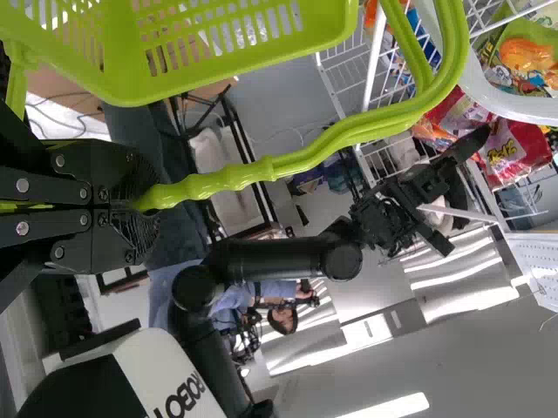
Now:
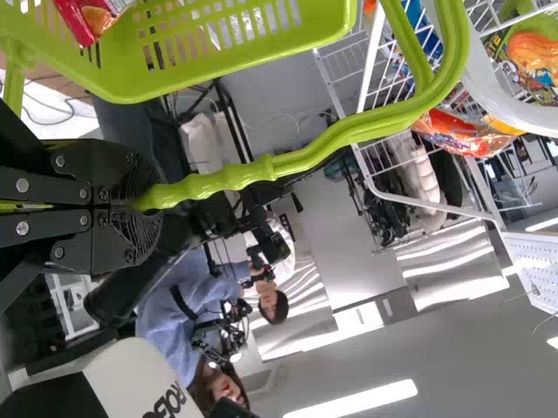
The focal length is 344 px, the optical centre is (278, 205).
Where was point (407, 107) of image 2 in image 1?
moved
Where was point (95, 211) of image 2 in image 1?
on the gripper
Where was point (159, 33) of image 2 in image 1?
moved
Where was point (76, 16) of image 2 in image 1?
moved
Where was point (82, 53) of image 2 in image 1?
moved
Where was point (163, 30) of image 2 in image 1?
moved
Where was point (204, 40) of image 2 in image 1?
moved
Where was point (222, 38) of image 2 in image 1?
moved
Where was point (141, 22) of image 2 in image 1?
moved
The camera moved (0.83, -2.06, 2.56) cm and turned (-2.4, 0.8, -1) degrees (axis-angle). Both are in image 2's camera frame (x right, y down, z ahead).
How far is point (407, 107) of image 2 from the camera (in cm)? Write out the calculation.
In image 1: it moved, so can't triangulate
Estimated depth ≈ 15.5 cm
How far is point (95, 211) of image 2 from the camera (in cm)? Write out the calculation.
In image 1: it moves with the camera, so can't triangulate
Estimated depth ≈ 14.0 cm
